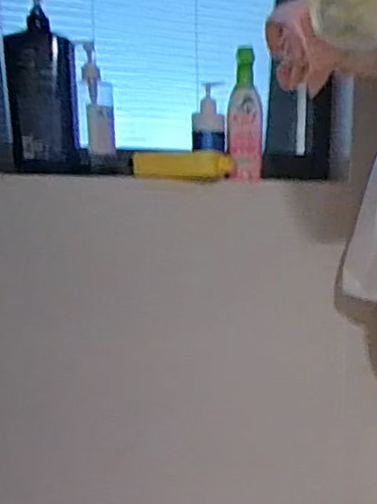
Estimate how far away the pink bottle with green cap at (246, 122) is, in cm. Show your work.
Edge pixels: (245, 46), (244, 180)
True size ≈ 23.6 cm
Size in the image = √((245 − 244)² + (180 − 46)²) = 134 px
Focal length ≈ 570 px
Distance from the camera = focal length × true size / size in the image = 570 × 23.6 / 134 = 100.4 cm
